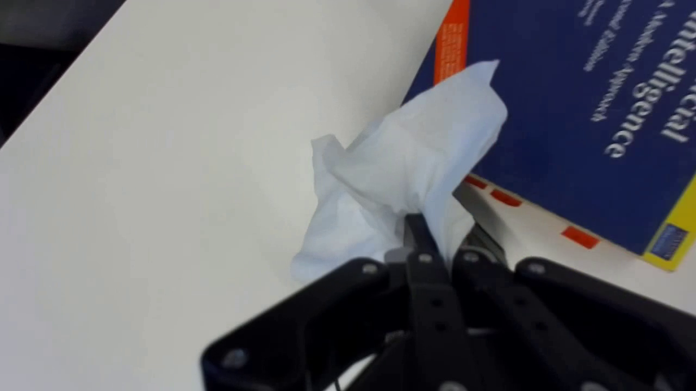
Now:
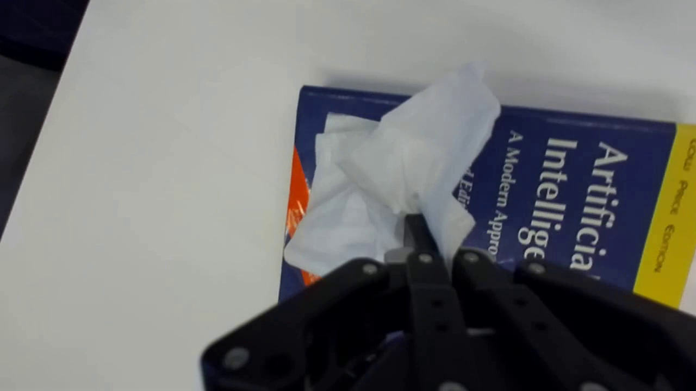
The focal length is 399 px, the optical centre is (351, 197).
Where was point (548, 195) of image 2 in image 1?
[673, 63]
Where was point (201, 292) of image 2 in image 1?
[306, 104]
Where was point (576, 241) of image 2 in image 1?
[682, 106]
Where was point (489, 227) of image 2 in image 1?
[613, 80]
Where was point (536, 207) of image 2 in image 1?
[659, 71]
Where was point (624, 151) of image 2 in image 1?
out of view
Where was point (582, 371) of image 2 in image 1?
on the gripper
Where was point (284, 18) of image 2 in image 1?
out of view
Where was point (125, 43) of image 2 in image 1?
out of view
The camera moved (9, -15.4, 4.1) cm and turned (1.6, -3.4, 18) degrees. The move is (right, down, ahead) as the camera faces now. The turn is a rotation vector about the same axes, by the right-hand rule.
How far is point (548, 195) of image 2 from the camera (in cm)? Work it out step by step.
Match in image 1: (673, 63)
Lens distortion: small
Without the rotation = (673, 63) rotated by (-1.6, 3.4, -18) degrees = (650, -30)
Disparity in y = -30 - 195 = -225 px
Pixels from centre = -30 - 197 = -227 px
Depth = (focal length * move down - pixels from centre * move ahead) / disparity = (399 * (-15.4) - (-227) * 4.1) / (-225) = (-6144.6 - (-930.7)) / (-225) = -5213.9 / (-225) = 23.2 cm
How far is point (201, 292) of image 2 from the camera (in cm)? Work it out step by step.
Match in image 1: (306, 104)
Lens distortion: small
Without the rotation = (306, 104) rotated by (-1.6, 3.4, -18) degrees = (305, 131)
Disparity in y = 131 - 292 = -161 px
Pixels from centre = 131 - 197 = -66 px
Depth = (focal length * move down - pixels from centre * move ahead) / disparity = (399 * (-15.4) - (-66) * 4.1) / (-161) = (-6144.6 - (-270.6)) / (-161) = -5874 / (-161) = 36.5 cm
